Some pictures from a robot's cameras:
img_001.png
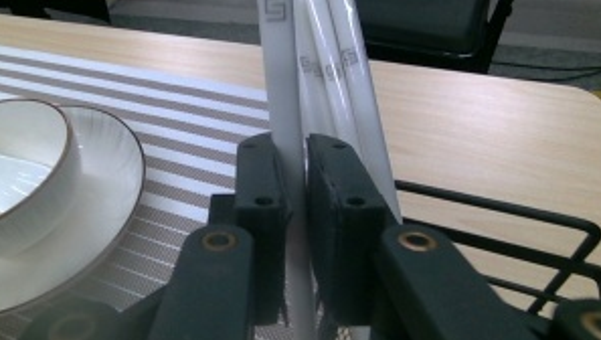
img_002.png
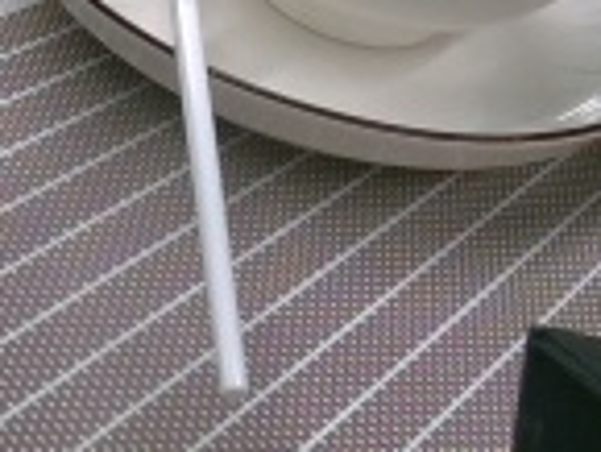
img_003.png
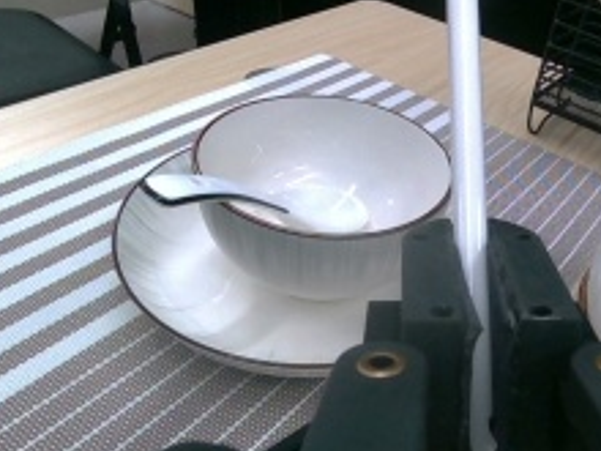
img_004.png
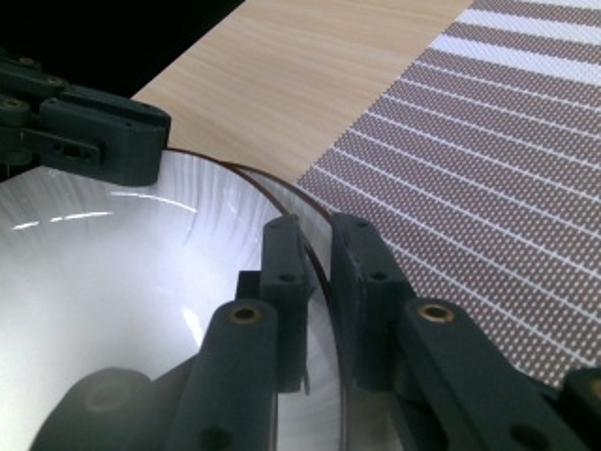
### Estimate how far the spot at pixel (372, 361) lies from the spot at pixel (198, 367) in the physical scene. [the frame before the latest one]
20.8 cm

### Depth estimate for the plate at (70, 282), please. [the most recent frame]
17.2 cm.

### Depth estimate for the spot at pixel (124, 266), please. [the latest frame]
Approximately 17.3 cm.

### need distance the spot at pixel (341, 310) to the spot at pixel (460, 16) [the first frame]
Approximately 92.5 cm.

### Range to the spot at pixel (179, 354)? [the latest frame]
The depth is 15.4 cm.

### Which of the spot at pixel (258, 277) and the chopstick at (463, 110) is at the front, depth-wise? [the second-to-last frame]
The chopstick at (463, 110) is closer to the camera.

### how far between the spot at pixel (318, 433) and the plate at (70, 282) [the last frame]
About 13.1 cm, straight-line.

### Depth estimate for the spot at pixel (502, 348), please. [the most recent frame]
Looks like 12.4 cm.

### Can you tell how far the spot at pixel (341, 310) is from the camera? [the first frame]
8.3 cm.

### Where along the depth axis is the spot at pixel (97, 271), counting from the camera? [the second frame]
17.6 cm or so.

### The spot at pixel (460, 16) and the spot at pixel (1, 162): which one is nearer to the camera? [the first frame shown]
The spot at pixel (1, 162).

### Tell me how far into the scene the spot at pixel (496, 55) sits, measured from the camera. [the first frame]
I'd estimate 151.3 cm.

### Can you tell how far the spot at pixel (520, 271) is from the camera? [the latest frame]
About 13.6 cm.

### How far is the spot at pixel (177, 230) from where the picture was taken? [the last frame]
Approximately 16.8 cm.

